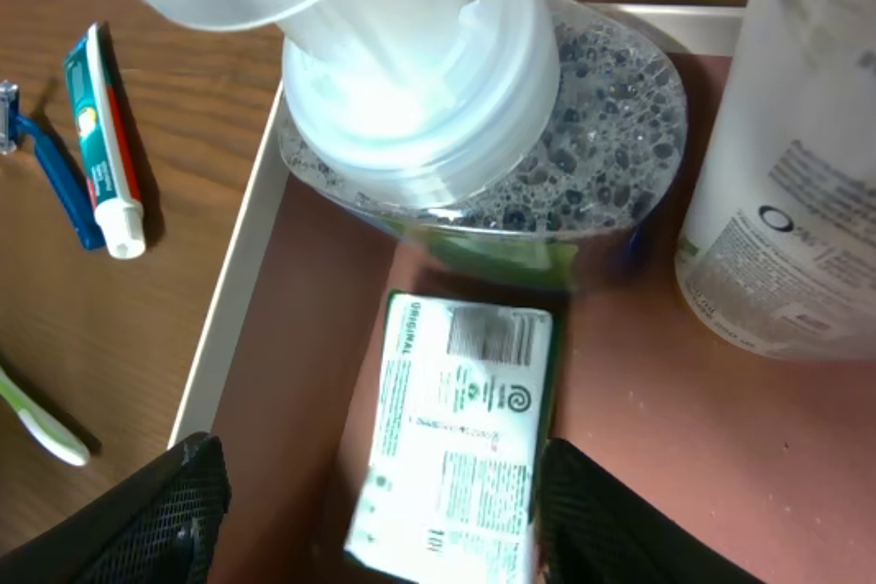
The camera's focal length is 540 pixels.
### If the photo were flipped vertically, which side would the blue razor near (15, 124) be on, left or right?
Left.

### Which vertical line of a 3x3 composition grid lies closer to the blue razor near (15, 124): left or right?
Left.

